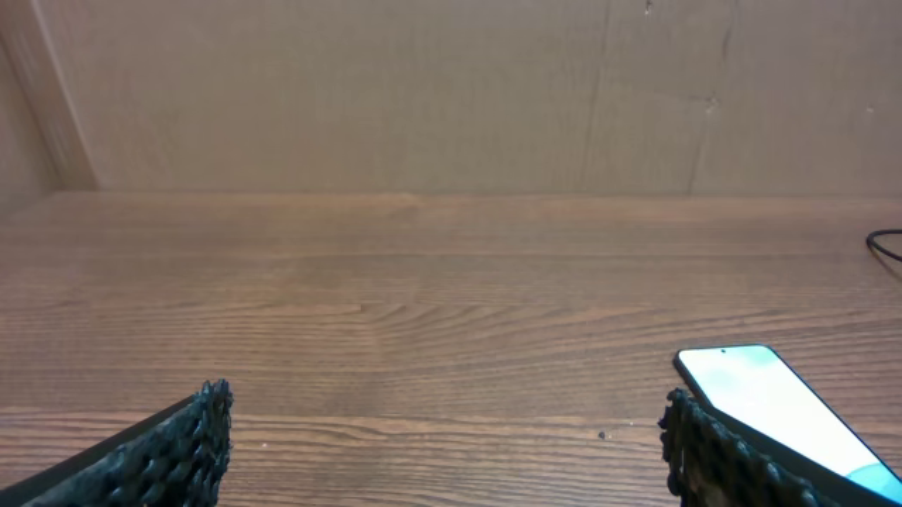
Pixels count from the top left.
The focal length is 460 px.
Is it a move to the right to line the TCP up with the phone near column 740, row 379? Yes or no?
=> yes
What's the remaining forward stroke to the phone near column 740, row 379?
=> 17.5 cm.
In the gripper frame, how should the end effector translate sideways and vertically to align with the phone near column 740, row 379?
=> Right 20.1 cm, down 14.5 cm.
